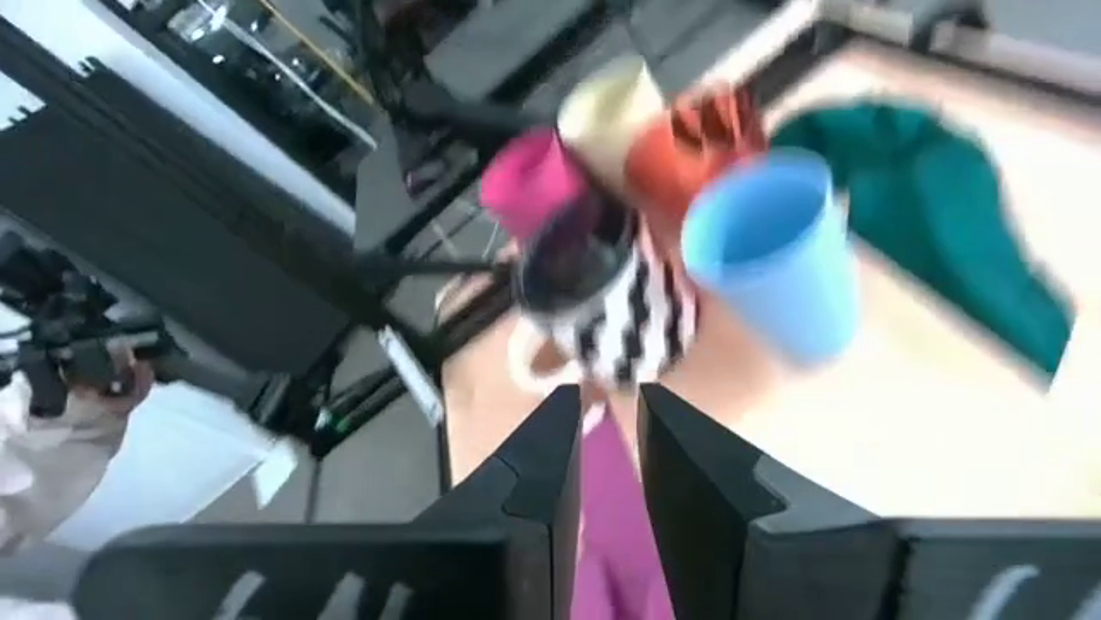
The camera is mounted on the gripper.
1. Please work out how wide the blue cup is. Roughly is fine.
3 inches
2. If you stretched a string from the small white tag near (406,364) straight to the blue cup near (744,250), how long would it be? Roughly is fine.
23 inches
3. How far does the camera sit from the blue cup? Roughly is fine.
13 inches
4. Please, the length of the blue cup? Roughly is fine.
5 inches
